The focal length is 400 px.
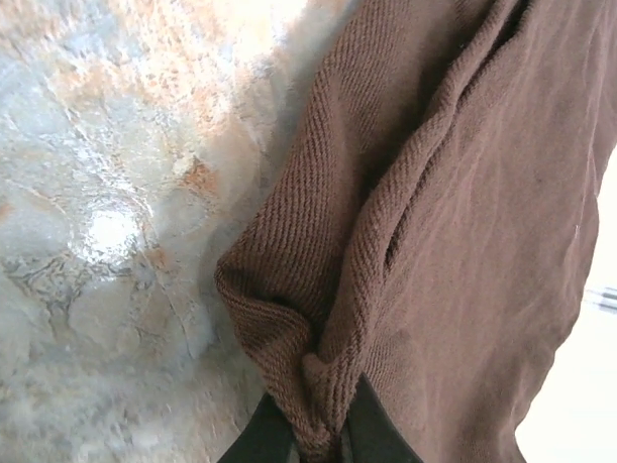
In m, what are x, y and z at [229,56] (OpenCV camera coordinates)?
(-0.017, -0.037, 0.084)

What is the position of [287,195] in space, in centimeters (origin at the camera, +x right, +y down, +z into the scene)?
(-0.5, -0.8, 9.2)

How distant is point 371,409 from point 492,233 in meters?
0.147

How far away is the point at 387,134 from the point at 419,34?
1.25 inches

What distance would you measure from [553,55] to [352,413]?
200 millimetres

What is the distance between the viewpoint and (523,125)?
18.4 centimetres

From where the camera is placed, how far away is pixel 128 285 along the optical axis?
0.254 feet

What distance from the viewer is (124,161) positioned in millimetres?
73

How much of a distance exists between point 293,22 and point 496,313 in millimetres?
179

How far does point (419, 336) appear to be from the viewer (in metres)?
0.151

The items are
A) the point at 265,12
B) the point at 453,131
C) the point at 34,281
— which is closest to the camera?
the point at 34,281

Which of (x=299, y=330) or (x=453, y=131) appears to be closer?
(x=299, y=330)

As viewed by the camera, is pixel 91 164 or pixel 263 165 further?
pixel 263 165

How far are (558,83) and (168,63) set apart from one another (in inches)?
7.77

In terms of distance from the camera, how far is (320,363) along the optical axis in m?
0.080

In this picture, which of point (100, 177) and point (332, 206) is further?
point (332, 206)

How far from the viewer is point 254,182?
0.095 metres

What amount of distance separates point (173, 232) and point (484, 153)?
135 mm

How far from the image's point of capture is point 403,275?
0.128 metres

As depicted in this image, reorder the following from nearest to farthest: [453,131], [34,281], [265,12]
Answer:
[34,281] → [265,12] → [453,131]

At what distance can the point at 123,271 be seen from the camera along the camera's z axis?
0.076 meters

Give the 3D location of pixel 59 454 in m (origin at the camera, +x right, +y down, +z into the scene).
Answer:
(-0.046, 0.042, 0.073)

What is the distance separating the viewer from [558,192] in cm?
21.4
